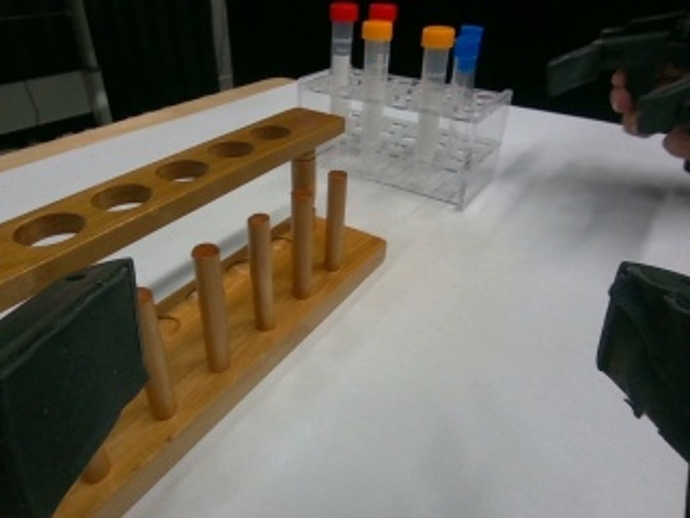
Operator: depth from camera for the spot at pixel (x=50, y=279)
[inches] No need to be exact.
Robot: The spot at pixel (x=50, y=279) sits about 6 in away.
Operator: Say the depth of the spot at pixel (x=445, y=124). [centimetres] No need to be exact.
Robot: Maybe 34 cm.
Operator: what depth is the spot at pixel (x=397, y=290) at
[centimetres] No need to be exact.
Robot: I'd say 28 cm.
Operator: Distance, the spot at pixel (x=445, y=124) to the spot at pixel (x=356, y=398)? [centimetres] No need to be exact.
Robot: About 22 cm apart.
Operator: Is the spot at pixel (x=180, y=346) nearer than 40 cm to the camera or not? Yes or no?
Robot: Yes
